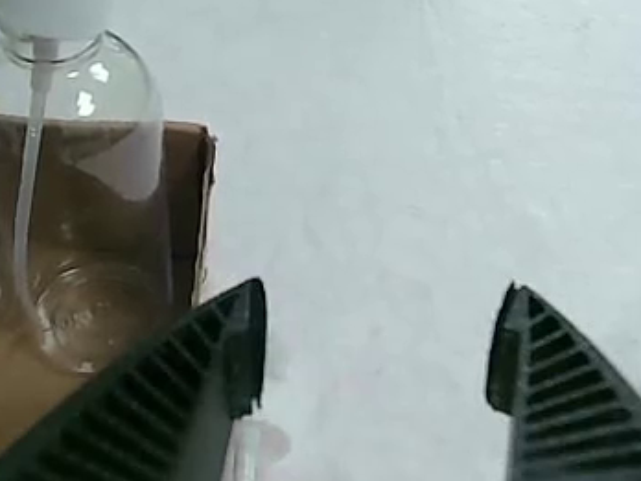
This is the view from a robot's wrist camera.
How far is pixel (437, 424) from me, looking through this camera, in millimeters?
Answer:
About 235 mm from the camera.
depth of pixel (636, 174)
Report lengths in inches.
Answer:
Roughly 12.7 in from the viewpoint.
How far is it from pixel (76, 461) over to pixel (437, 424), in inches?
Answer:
It's about 6.0 in.
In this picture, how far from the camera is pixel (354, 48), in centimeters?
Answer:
Close to 36.0 cm.
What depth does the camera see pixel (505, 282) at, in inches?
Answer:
Looks like 10.8 in.
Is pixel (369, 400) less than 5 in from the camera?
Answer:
no
